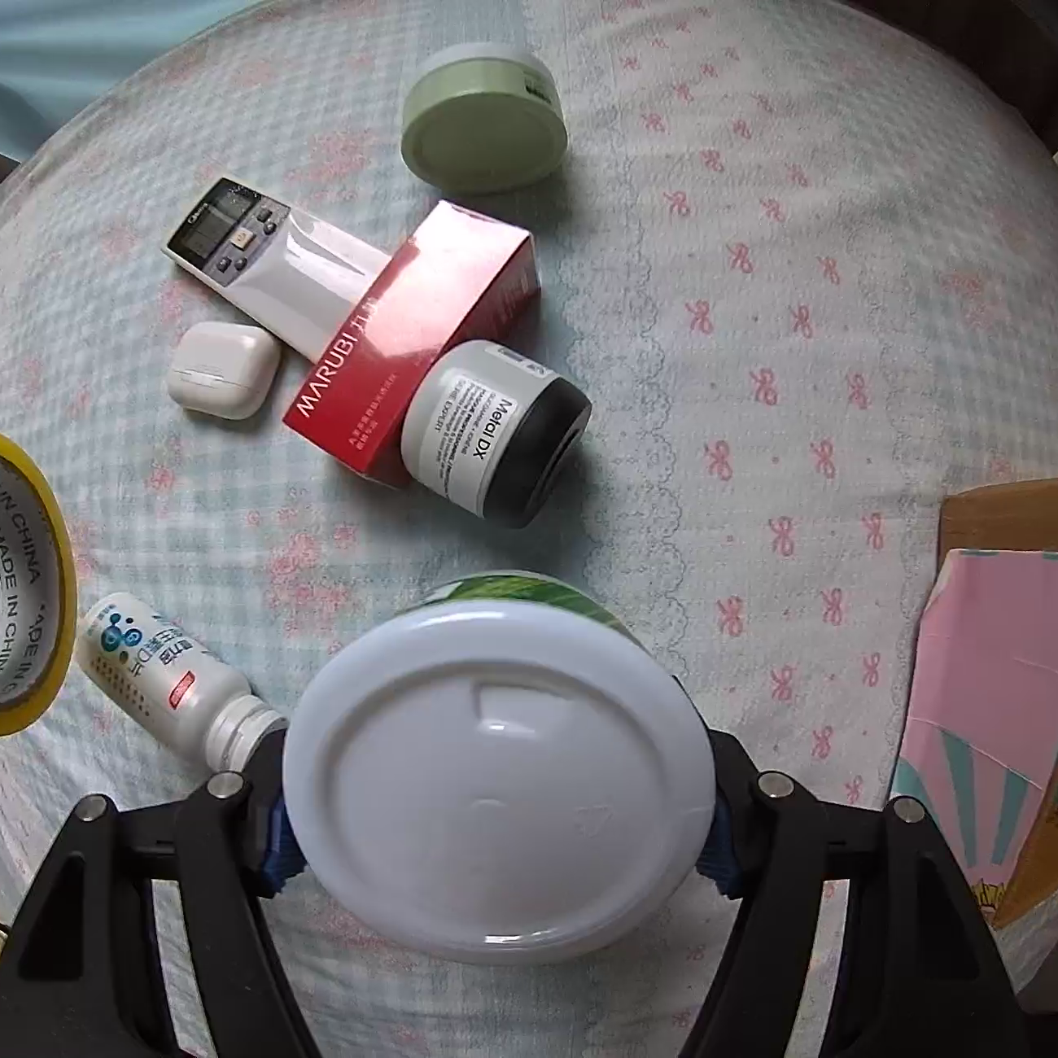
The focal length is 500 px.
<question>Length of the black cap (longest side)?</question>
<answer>My estimate is 56 millimetres.</answer>
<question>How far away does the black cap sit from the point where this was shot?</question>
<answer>Depth: 165 millimetres.</answer>
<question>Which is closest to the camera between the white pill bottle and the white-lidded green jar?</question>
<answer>I'd say the white-lidded green jar.</answer>
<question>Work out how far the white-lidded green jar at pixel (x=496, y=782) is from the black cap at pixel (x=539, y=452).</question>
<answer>Just about 121 millimetres.</answer>
